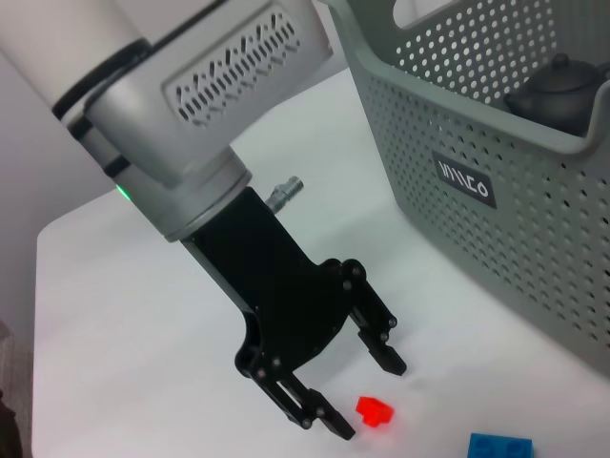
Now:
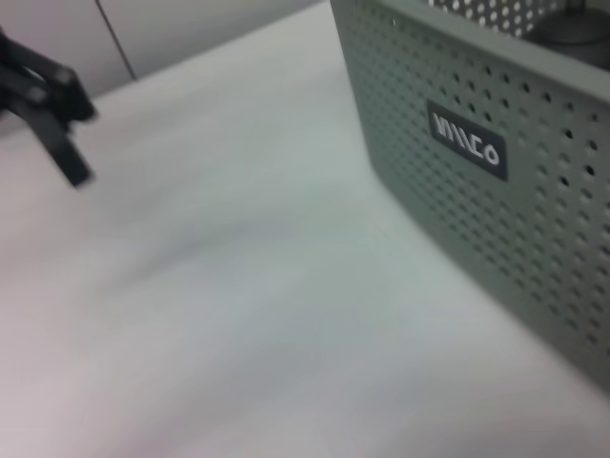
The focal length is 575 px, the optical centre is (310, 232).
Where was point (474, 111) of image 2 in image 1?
[465, 157]
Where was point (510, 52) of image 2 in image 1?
[482, 116]
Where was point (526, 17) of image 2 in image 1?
[522, 72]
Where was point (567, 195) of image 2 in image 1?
[537, 215]
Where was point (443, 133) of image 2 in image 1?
[447, 175]
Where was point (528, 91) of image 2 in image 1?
[499, 141]
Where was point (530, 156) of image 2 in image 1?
[508, 188]
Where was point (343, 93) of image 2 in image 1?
[370, 146]
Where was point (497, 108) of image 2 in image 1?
[480, 154]
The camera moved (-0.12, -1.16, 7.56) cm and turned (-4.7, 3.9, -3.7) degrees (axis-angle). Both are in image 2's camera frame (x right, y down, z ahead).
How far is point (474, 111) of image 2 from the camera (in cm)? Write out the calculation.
Match in image 1: (465, 157)
Lens distortion: small
With the camera's turn undone = (465, 157) rotated by (4.7, -3.9, 3.7) degrees = (431, 119)
Shift in x = 431 - 474 = -43 px
Pixels from centre = 431 - 310 = 121 px
Depth = (focal length * move right - pixels from centre * move ahead) / shift = (575 * (-0.12) - 121 * 7.56) / (-43) = (-69 - 914.76) / (-43) = -983.76 / (-43) = 22.9 cm
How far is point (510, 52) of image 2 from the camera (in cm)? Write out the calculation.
Match in image 1: (482, 116)
Lens distortion: small
With the camera's turn undone = (482, 116) rotated by (4.7, -3.9, 3.7) degrees = (452, 79)
Shift in x = 452 - 510 = -58 px
Pixels from centre = 452 - 310 = 142 px
Depth = (focal length * move right - pixels from centre * move ahead) / shift = (575 * (-0.12) - 142 * 7.56) / (-58) = (-69 - 1073.52) / (-58) = -1142.52 / (-58) = 19.7 cm
